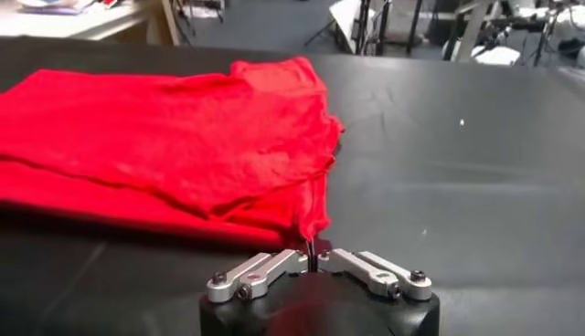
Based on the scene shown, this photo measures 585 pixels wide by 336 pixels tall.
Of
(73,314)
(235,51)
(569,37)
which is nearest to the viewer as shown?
(73,314)

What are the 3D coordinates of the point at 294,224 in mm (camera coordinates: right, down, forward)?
(0, 43, 253)

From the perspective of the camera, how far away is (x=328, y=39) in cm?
340.4

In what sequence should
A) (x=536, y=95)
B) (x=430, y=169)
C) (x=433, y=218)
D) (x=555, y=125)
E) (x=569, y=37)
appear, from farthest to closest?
(x=569, y=37) > (x=536, y=95) > (x=555, y=125) > (x=430, y=169) > (x=433, y=218)

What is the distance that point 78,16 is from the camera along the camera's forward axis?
2.906 feet

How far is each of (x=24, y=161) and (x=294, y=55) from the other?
18.96 inches

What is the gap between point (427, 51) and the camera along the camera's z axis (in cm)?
312.6

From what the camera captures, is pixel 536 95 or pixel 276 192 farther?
pixel 536 95

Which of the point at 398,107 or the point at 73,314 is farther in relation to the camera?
the point at 398,107

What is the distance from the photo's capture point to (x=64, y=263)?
240mm

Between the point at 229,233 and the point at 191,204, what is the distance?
1.74 inches

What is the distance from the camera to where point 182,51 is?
0.63 m

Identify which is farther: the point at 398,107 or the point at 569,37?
the point at 569,37

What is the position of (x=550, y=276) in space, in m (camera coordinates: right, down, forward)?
(0.200, 0.081, 0.232)

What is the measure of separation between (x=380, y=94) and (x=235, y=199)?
1.079 feet

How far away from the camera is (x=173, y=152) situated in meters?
0.32

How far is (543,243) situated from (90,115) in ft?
1.67

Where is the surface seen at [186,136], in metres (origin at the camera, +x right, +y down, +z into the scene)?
(-0.124, -0.042, 0.344)

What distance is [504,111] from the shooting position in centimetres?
43.9

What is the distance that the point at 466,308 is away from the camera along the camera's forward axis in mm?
211

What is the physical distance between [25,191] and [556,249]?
1.546 ft

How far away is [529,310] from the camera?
0.692 ft

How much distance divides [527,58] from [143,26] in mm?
3177
